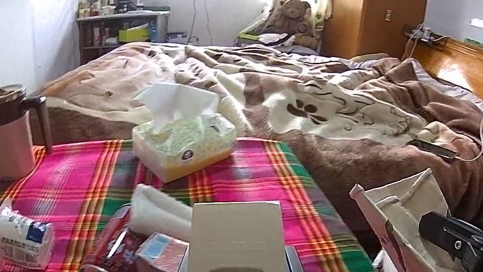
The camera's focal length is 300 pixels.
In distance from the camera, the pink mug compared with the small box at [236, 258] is farther.
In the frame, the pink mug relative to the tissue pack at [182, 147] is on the left.
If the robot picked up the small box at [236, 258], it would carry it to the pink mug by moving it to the left in the frame.
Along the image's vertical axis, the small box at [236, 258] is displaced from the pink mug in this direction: down.
